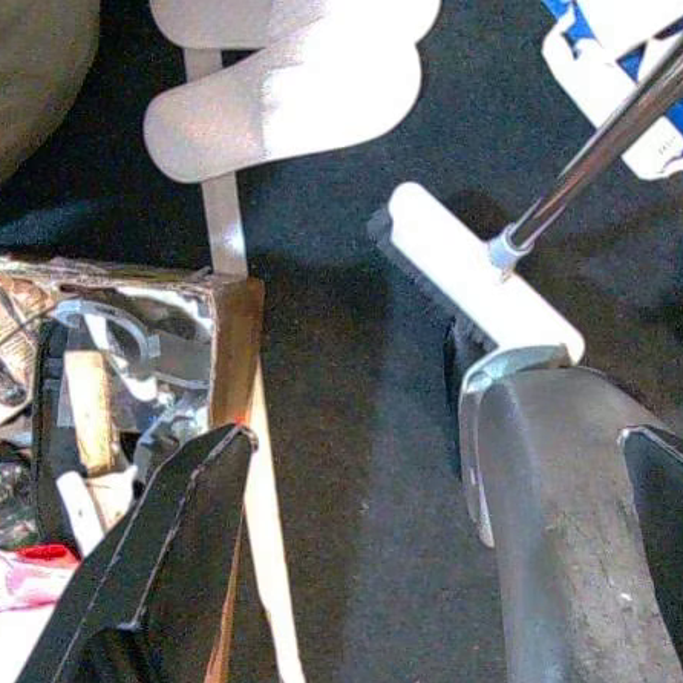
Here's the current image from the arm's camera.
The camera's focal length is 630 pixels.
Which side of the pale dustpan scoop at column 323, row 91 is the broom handle at column 643, row 111 on, left or right?
right
An arrow drawn on the photo from the broom handle at column 643, row 111 to the pale dustpan scoop at column 323, row 91 points which way horizontally, right or left?
left
